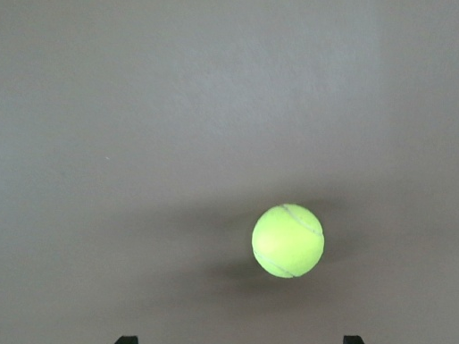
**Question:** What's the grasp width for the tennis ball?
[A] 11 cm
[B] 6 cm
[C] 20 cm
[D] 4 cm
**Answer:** B

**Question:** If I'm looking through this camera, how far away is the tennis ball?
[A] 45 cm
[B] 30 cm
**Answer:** B

